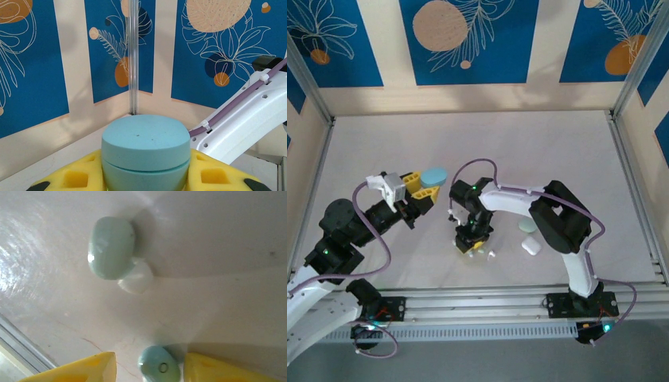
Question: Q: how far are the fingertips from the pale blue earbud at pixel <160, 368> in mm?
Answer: 7 mm

